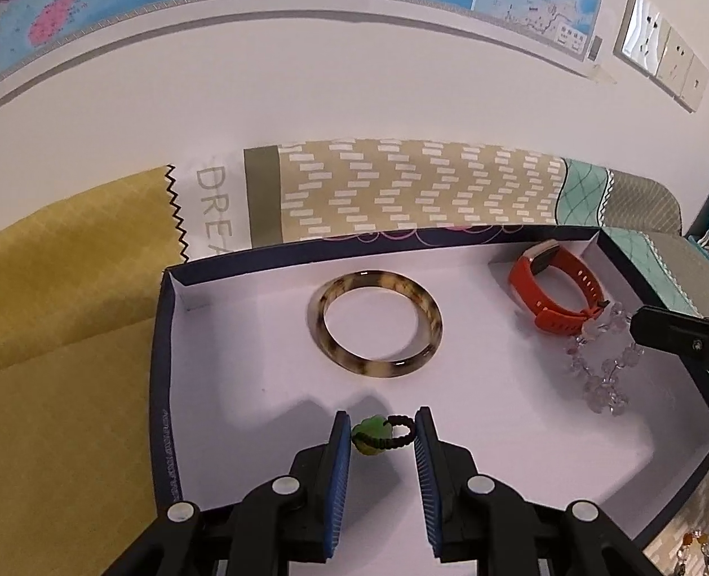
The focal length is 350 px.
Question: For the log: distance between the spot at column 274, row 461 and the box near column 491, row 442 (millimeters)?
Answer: 92 millimeters

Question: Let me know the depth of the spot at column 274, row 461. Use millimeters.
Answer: 120 millimeters

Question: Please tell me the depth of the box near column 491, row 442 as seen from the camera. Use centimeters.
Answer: 13 centimeters

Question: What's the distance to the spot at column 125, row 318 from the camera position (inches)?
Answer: 7 inches

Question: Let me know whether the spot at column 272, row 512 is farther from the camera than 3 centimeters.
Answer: yes

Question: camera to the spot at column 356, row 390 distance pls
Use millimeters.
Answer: 144 millimeters

